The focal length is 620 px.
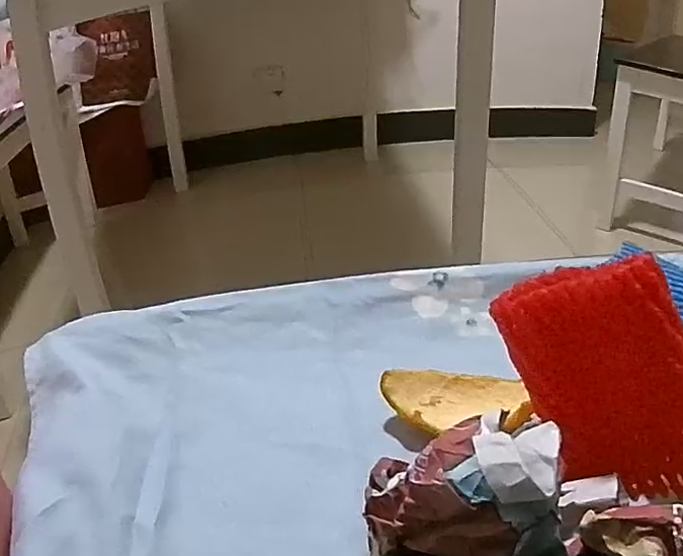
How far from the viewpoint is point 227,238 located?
62.00 inches

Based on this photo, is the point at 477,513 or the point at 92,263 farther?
the point at 92,263

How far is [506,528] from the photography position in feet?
0.546

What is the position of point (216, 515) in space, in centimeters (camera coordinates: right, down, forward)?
(-5.3, 9.1, 23.3)

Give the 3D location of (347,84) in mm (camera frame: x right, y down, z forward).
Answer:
(-2, -634, 1976)

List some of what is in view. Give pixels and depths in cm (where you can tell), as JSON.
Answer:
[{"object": "tabletop", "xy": [189, 469], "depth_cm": 25.5}, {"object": "red foam fruit net", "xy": [609, 393]}]

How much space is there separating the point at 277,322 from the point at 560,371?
6.81 inches

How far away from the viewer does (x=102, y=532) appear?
22.6cm

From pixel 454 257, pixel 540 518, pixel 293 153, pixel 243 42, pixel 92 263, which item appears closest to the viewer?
pixel 540 518

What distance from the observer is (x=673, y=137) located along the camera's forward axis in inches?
81.94

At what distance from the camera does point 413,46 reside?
76.21 inches

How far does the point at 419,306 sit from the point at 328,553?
0.152m

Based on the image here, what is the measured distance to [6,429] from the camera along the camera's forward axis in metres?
1.046

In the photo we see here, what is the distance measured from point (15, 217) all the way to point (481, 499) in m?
1.918

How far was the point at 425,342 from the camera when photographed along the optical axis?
0.313 m

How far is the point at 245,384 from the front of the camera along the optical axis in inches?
11.69

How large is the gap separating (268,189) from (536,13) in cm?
105.5

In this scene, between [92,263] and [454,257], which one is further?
[454,257]
